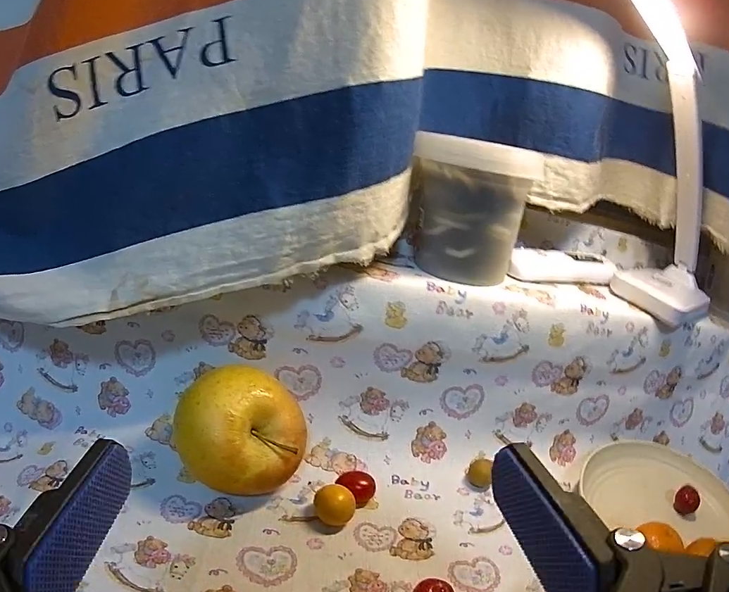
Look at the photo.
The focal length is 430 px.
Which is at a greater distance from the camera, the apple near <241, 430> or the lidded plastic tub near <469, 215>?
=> the lidded plastic tub
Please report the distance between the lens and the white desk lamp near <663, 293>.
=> approx. 13.0 in
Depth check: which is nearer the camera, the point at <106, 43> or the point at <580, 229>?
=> the point at <106, 43>
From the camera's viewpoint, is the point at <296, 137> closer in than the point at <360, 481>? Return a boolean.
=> true
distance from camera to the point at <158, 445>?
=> approx. 11.9 in
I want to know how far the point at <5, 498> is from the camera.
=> approx. 8.1 in
